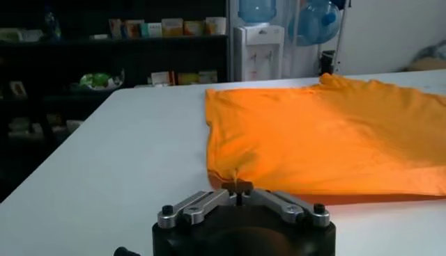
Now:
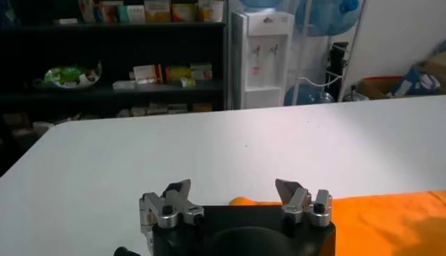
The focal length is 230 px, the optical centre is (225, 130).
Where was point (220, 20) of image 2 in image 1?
[223, 33]
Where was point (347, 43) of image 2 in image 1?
[334, 51]
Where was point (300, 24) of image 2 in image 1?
[291, 36]
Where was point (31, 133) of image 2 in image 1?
[65, 129]
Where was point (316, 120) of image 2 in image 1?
[279, 86]
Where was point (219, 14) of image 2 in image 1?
[222, 28]
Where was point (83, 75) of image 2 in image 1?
[111, 79]
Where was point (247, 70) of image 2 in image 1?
[247, 74]
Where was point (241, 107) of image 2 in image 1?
hidden
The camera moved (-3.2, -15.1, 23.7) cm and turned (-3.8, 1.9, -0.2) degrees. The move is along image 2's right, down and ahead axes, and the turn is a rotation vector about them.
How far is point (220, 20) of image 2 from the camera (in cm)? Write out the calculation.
Match in image 1: (223, 33)
Lens distortion: small
Without the rotation = (223, 33) rotated by (3.8, -1.9, 0.2) degrees = (216, 14)
Parallax in y = 14 - 20 = -6 px, too small to triangulate
Depth ≈ 130.2 cm
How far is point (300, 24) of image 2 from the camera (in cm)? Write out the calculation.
Match in image 1: (291, 36)
Lens distortion: small
Without the rotation = (291, 36) rotated by (3.8, -1.9, 0.2) degrees = (285, 19)
Parallax in x = 285 - 300 = -15 px
Pixels from centre = 285 - 225 = 60 px
Depth = (focal length · move right - pixels from centre · move ahead) / parallax = (230 · (-3.2) - 60 · 23.7) / (-15) = (-736 - 1422) / (-15) = -2158 / (-15) = 143.9 cm
